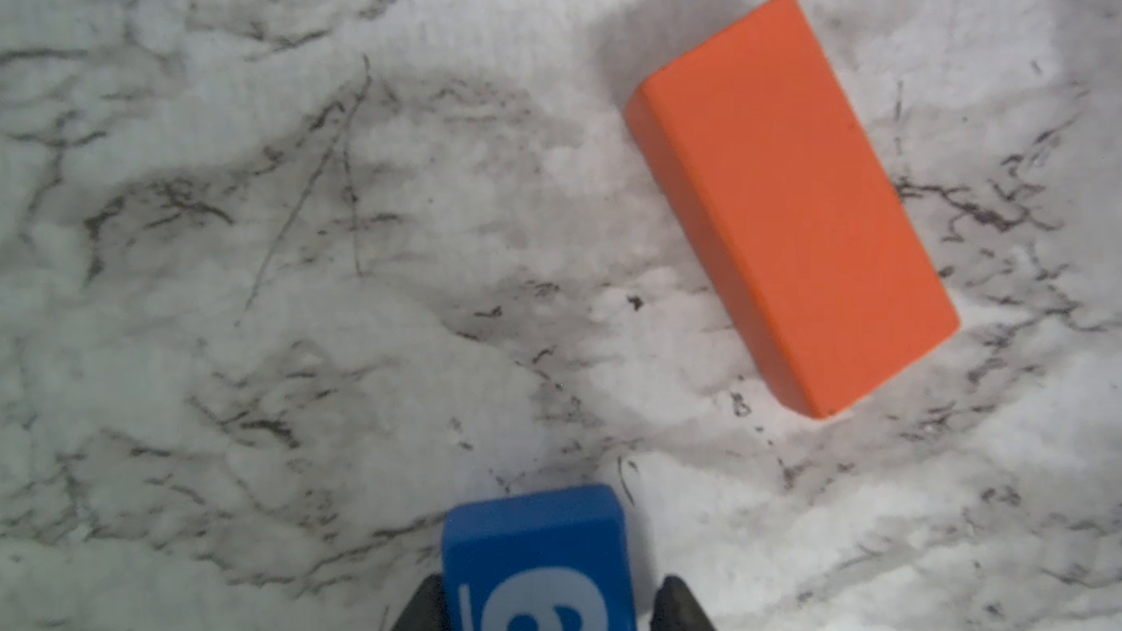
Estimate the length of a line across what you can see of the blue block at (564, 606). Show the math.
Real span ~ 2.9 cm
Endpoints: (452, 621), (633, 597)
Apparent span = sqrt((633 - 452)**2 + (621 - 597)**2) = 183 px
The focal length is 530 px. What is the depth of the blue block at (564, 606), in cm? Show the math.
Distance = focal length * real span / apparent span = 530 * 2.9 / 183 = 8.4 cm
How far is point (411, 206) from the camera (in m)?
0.096
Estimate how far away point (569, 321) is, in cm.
9.9
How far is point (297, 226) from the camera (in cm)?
9.5
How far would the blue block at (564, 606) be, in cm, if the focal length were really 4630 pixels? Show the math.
Distance = focal length * real span / apparent span = 4630 * 2.9 / 183 = 73.4 cm
